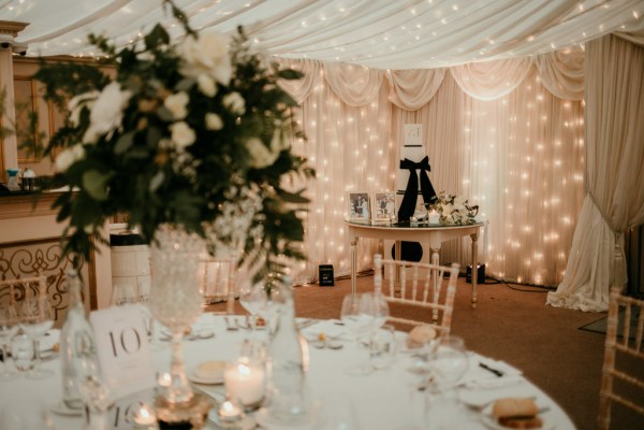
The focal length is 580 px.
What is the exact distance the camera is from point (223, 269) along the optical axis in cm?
547

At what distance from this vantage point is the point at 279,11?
447cm

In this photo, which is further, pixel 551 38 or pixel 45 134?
pixel 551 38

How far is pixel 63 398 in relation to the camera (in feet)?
5.14

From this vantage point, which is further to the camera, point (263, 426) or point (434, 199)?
point (434, 199)

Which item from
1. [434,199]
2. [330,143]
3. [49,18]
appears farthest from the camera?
[330,143]

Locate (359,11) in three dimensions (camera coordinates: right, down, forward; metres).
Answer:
(0.29, -1.57, 4.51)

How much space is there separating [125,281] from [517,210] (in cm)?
426

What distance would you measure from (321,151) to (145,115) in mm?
5497

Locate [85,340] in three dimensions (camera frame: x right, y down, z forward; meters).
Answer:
(-0.64, 0.34, 1.57)

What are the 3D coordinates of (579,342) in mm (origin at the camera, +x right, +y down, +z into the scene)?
(1968, 974, 4461)

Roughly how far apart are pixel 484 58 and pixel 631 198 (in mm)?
2059

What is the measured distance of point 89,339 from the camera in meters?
1.57

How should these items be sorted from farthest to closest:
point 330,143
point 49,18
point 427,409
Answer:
1. point 330,143
2. point 49,18
3. point 427,409

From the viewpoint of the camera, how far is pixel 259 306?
201cm

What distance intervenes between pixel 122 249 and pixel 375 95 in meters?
3.68

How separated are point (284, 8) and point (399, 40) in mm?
1435

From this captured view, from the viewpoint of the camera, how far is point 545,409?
1.53 m

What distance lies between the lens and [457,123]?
23.0 feet

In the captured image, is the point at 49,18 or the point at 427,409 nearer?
the point at 427,409

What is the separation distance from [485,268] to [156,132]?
5968 mm

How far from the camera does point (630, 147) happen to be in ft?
17.1

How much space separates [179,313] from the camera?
149 centimetres
